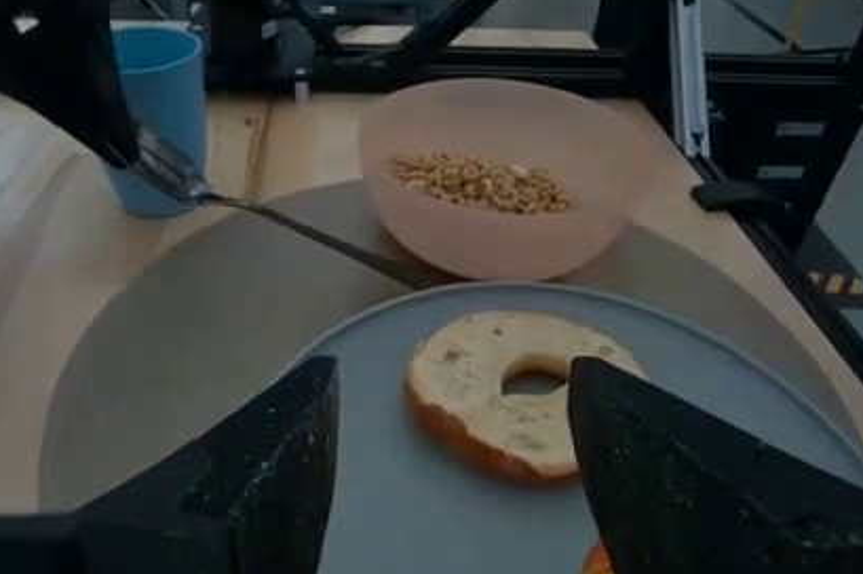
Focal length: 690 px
Is the bagel located at x=503, y=429 on the left or right of the gripper as seen in the photo? Right, I think.
Need the vertical delta between the gripper's pointing axis and the bagel located at x=503, y=429 in gripper coordinates. 10.1 centimetres down relative to the gripper axis.
How far does the hand need to go straight ahead to be even with the bagel located at x=503, y=429? Around 14.7 centimetres forward.
